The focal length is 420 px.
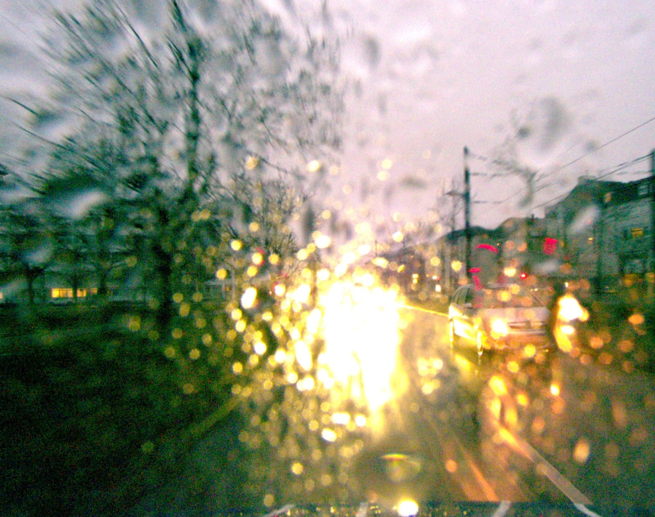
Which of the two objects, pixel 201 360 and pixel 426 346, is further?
pixel 426 346

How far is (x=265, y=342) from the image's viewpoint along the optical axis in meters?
12.8

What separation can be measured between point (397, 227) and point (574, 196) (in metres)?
47.9

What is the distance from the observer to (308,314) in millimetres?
26476

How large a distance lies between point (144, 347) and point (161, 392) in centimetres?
599

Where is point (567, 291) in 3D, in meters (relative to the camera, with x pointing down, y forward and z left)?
(4.31, 51.64, -31.57)

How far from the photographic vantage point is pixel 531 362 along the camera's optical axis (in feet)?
27.9

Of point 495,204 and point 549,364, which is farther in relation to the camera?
point 495,204

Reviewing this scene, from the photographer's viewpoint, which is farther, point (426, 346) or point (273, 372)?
point (426, 346)

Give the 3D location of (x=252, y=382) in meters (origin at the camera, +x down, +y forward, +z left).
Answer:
(2.17, 7.36, 1.27)

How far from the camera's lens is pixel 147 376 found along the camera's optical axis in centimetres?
832

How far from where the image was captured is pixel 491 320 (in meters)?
9.23

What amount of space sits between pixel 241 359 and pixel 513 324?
20.8 feet

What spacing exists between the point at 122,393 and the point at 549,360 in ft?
26.9

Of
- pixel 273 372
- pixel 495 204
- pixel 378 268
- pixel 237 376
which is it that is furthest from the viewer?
pixel 378 268

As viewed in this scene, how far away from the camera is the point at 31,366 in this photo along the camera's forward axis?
9.82 meters

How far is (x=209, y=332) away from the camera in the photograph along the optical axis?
16524 mm

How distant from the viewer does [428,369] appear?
8.24 metres

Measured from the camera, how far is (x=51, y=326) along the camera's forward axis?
22247mm

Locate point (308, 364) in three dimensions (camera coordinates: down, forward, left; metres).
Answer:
(2.44, 9.51, 0.38)

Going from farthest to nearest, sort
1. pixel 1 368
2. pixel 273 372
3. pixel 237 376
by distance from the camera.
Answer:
pixel 1 368
pixel 273 372
pixel 237 376

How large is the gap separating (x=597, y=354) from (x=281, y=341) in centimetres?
877

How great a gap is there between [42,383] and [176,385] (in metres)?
2.69
